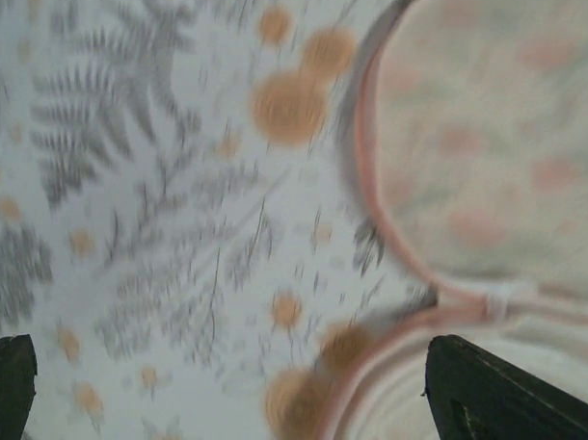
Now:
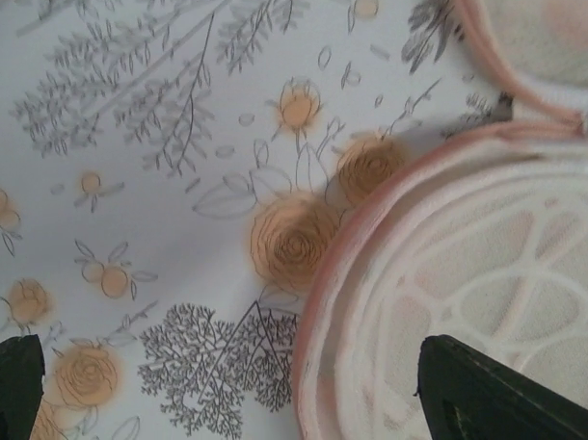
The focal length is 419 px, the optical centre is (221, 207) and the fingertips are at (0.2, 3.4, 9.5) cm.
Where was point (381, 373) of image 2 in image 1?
out of view
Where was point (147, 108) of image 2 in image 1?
[182, 319]
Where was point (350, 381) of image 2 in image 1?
out of view
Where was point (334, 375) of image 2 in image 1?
out of view
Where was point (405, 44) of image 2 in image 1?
[354, 254]
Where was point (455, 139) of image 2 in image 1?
[402, 321]
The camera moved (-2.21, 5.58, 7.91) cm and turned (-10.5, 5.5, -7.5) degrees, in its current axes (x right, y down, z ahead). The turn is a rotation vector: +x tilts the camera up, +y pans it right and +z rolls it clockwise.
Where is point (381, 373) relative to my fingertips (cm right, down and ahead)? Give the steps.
In image 1: out of view, so can't triangulate
Depth: about 15.6 cm
Right of the camera = (x - centre x) * depth / focal length = (381 - 221) * 15.6 / 419 = 6.0 cm
Down from the camera = (y - centre y) * depth / focal length = (373 - 207) * 15.6 / 419 = 6.2 cm
Offset = (right, down, depth) - fingertips = (6.0, 6.2, 15.6) - (0.2, 3.4, 9.5) = (5.8, 2.8, 6.1) cm
Would closing now pinch that exact spot? no
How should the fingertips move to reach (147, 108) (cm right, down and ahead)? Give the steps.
In image 1: (182, 319)
Lens distortion: small
Corrected for the turn = (182, 319) rotated by (10.5, -5.5, 7.5) degrees = (134, 232)
Disparity in y = 232 - 108 = 124 px
Pixels from centre = 232 - 207 = 25 px
Depth = (focal length * move down - pixels from centre * move ahead) / disparity = (419 * 5.58 - 25 * 7.91) / 124 = (2338.02 - 197.75) / 124 = 2140.27 / 124 = 17.3 cm
Right of the camera = (x - centre x) * depth / focal length = (147 - 221) * 17.3 / 419 = -3.1 cm
Down from the camera = (y - centre y) * depth / focal length = (108 - 207) * 17.3 / 419 = -4.1 cm
Offset = (right, down, depth) - fingertips = (-3.1, -4.1, 17.3) - (0.2, 3.4, 9.5) = (-3.3, -7.5, 7.8) cm
Would closing now pinch that exact spot? no
